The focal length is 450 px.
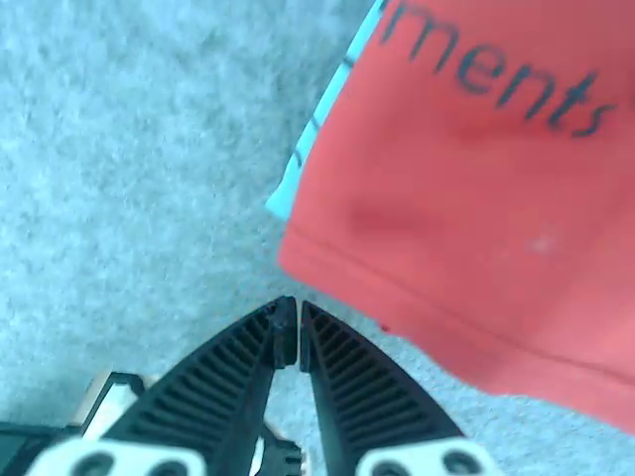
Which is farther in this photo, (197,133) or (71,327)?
(71,327)

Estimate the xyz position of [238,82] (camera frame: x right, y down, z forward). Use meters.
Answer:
(-0.036, -0.064, 0.183)

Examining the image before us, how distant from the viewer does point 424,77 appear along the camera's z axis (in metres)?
0.126

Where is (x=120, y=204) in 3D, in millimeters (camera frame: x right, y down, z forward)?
(-97, -16, 211)

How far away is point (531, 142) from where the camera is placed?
127 millimetres

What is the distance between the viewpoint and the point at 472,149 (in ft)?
0.431

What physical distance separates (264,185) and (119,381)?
151 mm

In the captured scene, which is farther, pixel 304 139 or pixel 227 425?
pixel 304 139

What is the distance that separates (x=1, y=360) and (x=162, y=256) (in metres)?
0.130

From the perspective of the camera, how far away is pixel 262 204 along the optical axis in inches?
8.18

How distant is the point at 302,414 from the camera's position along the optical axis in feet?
0.886

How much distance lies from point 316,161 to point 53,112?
128 mm

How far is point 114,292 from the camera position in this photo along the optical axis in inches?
9.20

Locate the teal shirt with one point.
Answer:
(286, 194)

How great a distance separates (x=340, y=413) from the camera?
0.090 meters

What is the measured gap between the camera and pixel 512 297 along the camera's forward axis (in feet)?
0.448

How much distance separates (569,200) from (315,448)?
22.5 centimetres

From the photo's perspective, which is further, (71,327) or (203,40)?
(71,327)
